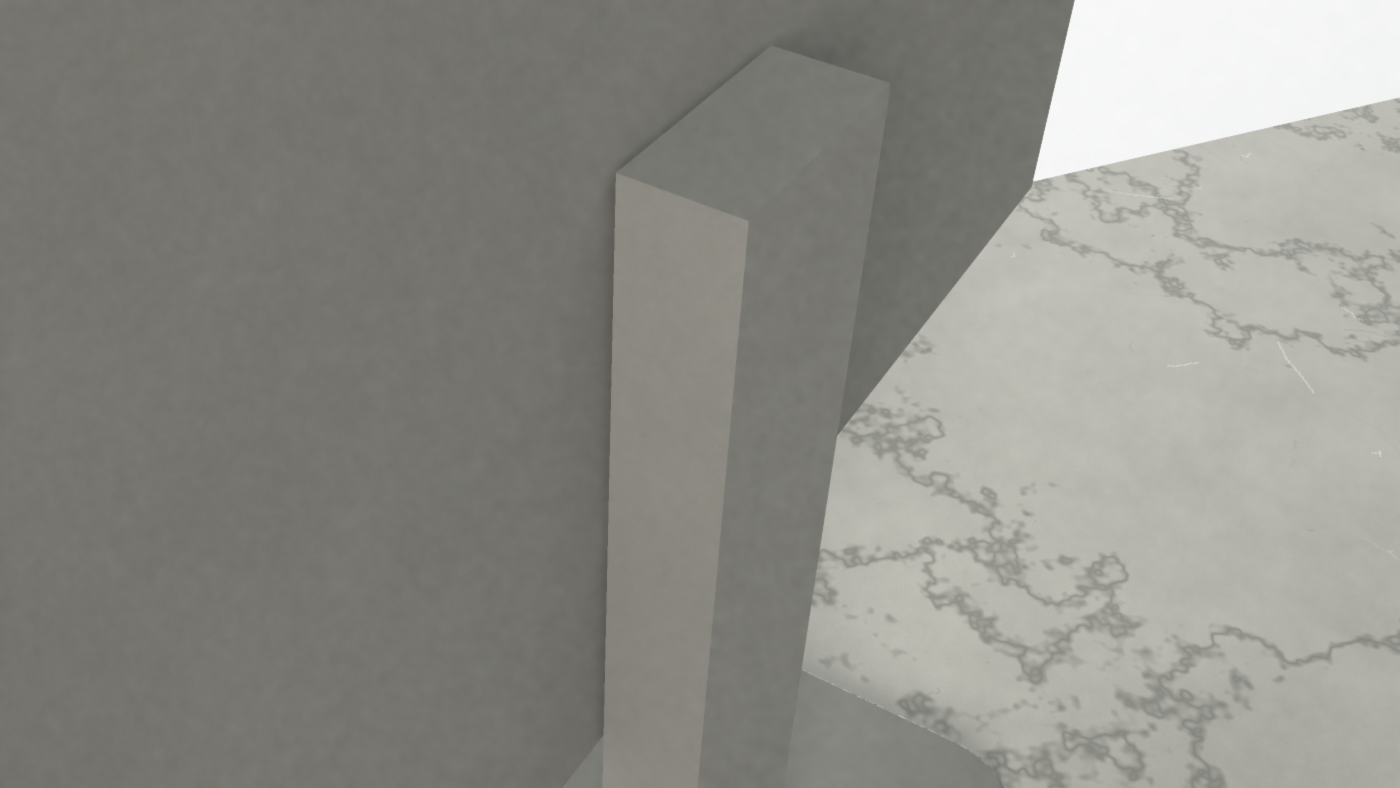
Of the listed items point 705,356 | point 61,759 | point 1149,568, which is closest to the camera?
point 61,759

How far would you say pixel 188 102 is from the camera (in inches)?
6.28

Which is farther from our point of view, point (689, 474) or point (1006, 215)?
point (1006, 215)

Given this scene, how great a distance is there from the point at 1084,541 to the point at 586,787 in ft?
0.740

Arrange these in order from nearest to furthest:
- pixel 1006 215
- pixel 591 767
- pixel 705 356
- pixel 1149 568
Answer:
pixel 705 356, pixel 591 767, pixel 1006 215, pixel 1149 568

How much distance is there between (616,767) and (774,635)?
4.8 centimetres

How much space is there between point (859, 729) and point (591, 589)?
0.214m

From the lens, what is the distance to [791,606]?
0.353 metres

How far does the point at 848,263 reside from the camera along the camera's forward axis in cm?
29.5

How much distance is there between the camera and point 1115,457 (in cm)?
62.4

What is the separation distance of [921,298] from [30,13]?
0.350 m

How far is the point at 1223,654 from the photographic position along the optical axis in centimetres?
54.6

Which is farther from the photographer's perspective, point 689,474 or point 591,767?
point 591,767

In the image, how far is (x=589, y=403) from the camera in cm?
27.6

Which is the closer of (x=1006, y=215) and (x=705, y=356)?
(x=705, y=356)

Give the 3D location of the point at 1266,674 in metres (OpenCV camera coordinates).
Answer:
(0.203, 0.100, 0.540)

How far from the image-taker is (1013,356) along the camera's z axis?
2.207ft

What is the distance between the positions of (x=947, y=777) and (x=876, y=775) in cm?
2.3

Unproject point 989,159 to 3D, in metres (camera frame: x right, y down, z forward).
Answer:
(0.091, -0.074, 0.475)

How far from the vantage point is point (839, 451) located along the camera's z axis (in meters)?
0.618

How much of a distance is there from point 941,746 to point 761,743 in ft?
0.453

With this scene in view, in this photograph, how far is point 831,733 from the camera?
0.497m

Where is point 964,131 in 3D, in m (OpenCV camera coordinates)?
(0.077, -0.076, 0.436)
